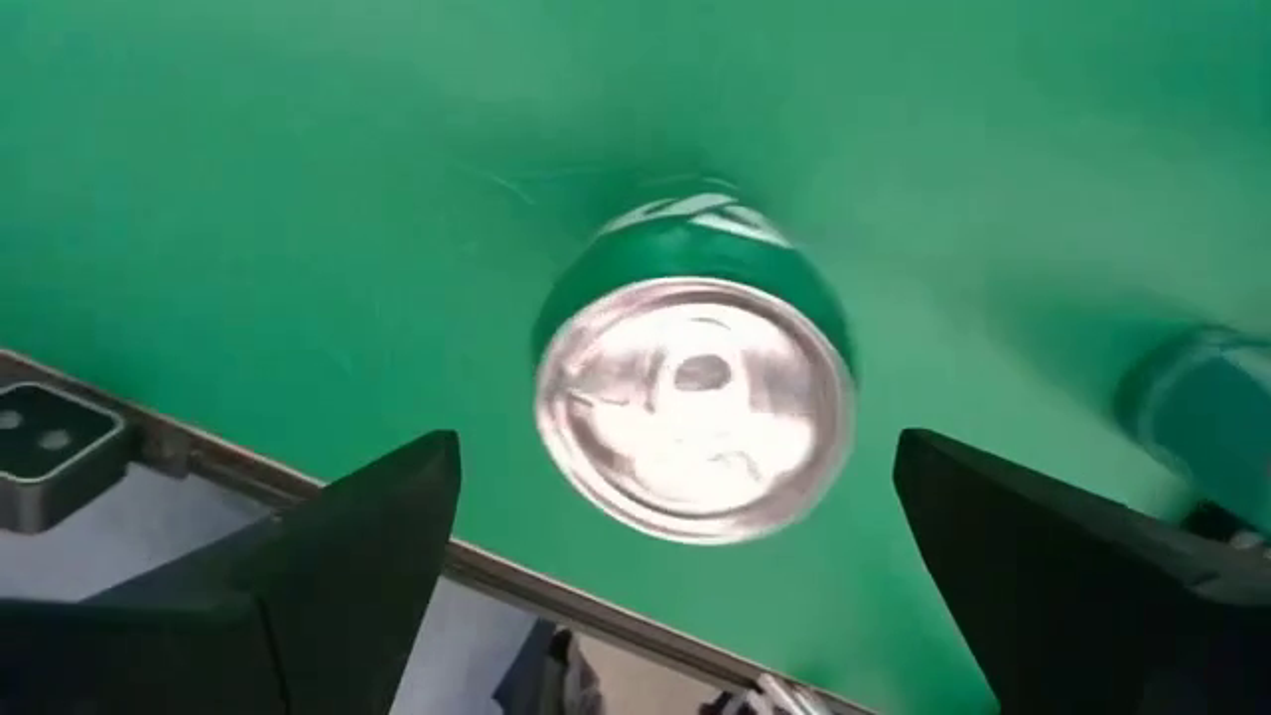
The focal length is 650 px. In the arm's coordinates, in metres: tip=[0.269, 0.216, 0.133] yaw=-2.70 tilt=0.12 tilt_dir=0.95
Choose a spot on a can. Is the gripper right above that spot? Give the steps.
Can: at (696, 386)
Spot straight below the gripper: (696, 433)
Offset right in the image ≈ -0.001 m
Offset up in the image ≈ 0.009 m
Image right, in the arm's axes = (cos(yaw), sin(yaw)) = (cos(-2.70), sin(-2.70)) = (-0.904, -0.427)
Image up, in the arm's axes = (-sin(yaw), cos(yaw)) = (0.427, -0.904)
Move = offset right × image right + offset up × image up = -0.001 × (-0.904, -0.427) + 0.009 × (0.427, -0.904) = (0.005, -0.008) m
Target = tip + move = (0.269, 0.216) + (0.005, -0.008) = (0.274, 0.208) m
Length of the move = √(0.005² + (-0.008)²) = 0.009 m
Lined up (within 0.02 m)? 0.009 < 0.02, so yes
